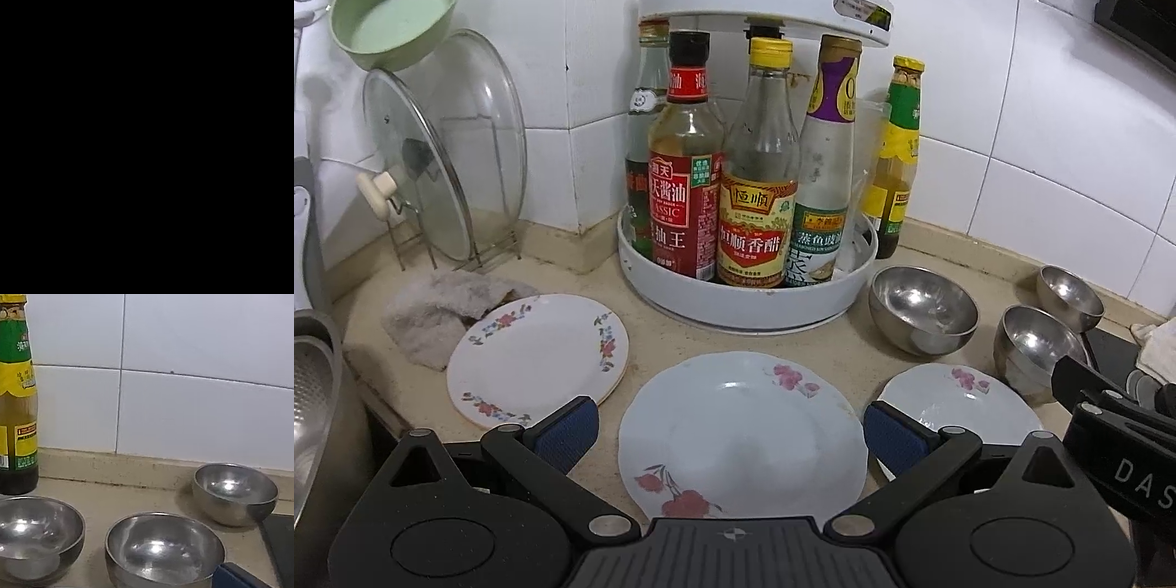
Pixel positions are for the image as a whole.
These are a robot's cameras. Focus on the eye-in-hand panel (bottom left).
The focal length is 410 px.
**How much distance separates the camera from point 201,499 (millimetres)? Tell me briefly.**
Roughly 504 mm from the viewpoint.

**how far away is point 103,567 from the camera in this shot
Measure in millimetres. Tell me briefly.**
It's 415 mm away.

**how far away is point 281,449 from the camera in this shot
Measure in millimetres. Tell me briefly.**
Maybe 594 mm.

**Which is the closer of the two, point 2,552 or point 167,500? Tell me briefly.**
It looks like point 2,552 is nearer.

